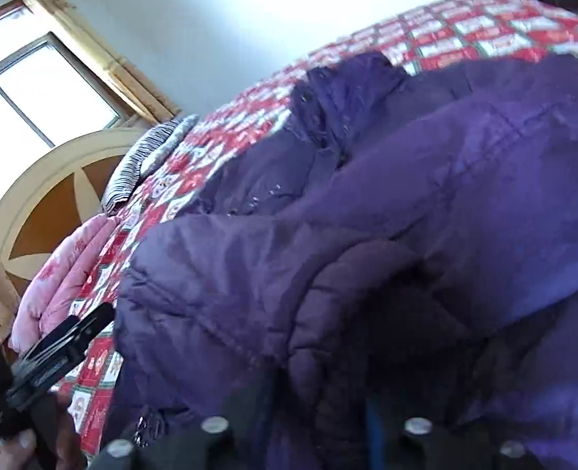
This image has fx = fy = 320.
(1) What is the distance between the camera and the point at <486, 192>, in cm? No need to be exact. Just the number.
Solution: 14
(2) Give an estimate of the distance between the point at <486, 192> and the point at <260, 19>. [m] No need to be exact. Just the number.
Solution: 2.27
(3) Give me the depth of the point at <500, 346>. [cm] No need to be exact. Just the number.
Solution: 10
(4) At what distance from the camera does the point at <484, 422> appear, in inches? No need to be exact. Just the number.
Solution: 3
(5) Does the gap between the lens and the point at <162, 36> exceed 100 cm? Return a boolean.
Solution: True
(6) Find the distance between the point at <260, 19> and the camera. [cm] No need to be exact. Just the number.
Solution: 184
